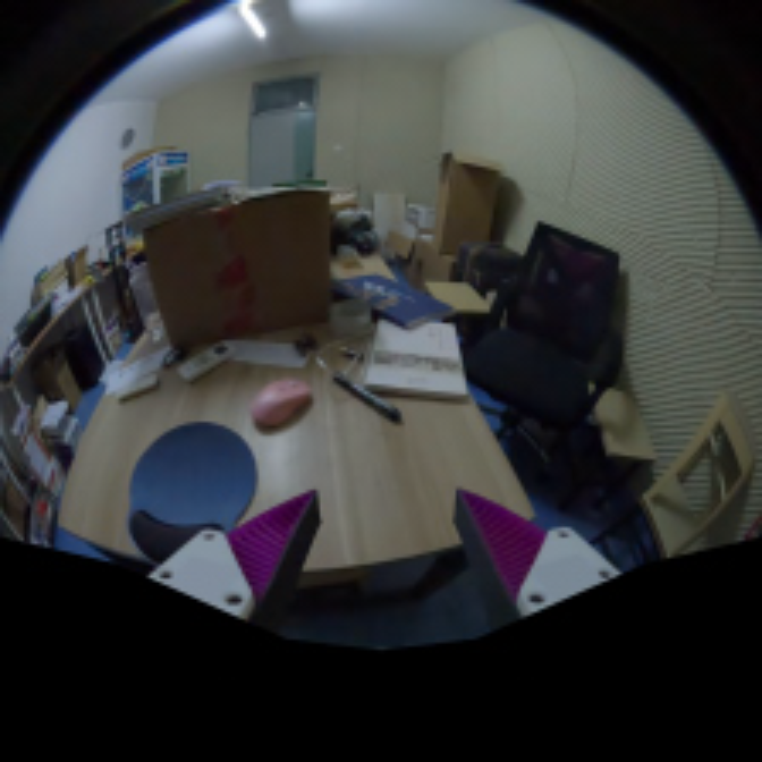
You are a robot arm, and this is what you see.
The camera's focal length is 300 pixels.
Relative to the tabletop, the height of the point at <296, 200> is 28.6 cm.
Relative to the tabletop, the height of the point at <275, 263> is 15.6 cm.
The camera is 34.8 cm above the tabletop.
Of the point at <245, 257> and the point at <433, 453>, the point at <433, 453> is lower.
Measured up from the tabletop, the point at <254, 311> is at 5.4 cm.
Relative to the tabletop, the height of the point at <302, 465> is 0.0 cm.
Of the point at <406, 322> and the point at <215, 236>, the point at <215, 236> is higher.
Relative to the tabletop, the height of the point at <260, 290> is 10.1 cm.
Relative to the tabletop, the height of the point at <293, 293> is 7.9 cm.
